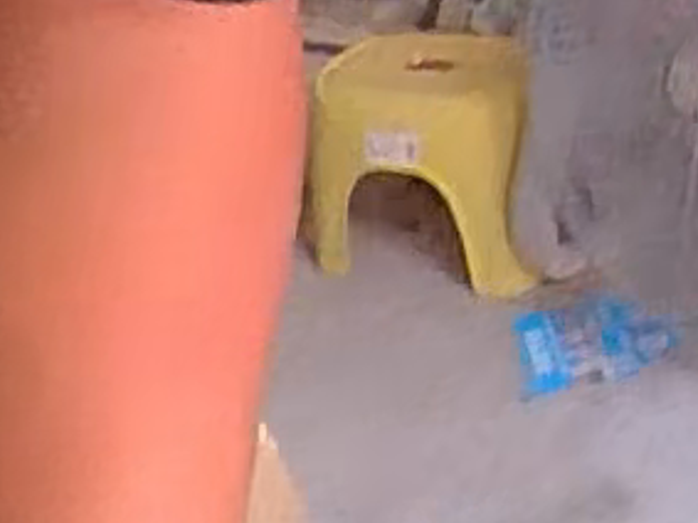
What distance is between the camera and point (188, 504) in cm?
36.5

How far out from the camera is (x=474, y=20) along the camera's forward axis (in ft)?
7.98

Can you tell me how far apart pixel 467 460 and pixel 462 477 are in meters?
0.02

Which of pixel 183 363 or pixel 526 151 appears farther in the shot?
pixel 526 151

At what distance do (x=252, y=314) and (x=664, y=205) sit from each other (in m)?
1.26

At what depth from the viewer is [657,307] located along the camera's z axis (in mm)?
1503

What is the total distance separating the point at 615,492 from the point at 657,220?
37.9 centimetres

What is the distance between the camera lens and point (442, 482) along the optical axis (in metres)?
1.39

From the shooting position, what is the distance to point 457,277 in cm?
162.8

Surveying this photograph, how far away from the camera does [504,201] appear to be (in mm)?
1636

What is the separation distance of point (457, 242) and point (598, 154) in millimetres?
198

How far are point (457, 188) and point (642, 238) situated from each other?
0.23 m

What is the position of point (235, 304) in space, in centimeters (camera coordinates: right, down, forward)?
(-2.9, 1.2, 38.1)

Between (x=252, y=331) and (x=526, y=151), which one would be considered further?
(x=526, y=151)

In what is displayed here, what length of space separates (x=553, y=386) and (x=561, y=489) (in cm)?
14.4

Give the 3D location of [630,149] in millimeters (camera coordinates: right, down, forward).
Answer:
(329, -134, 1632)

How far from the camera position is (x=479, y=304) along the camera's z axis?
159.6cm

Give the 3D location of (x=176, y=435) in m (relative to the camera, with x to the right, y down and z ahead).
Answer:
(-0.043, 0.045, 0.368)

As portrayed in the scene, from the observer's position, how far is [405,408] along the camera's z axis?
1.50 m

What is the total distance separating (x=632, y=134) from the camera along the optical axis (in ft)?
5.38
